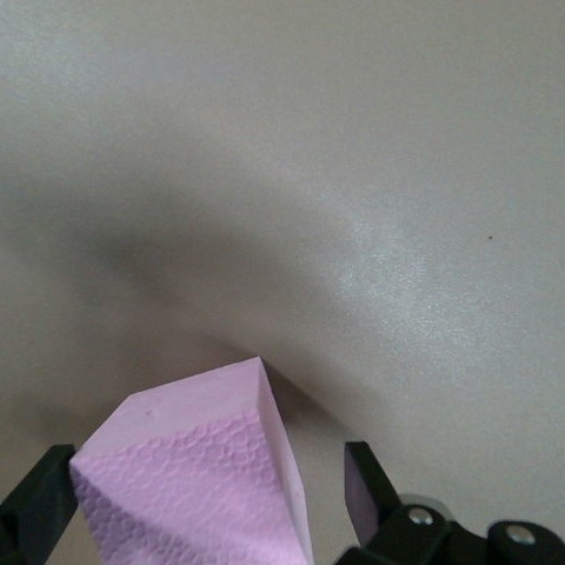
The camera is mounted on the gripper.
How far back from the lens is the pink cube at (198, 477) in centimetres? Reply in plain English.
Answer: Looks like 12.6 centimetres.
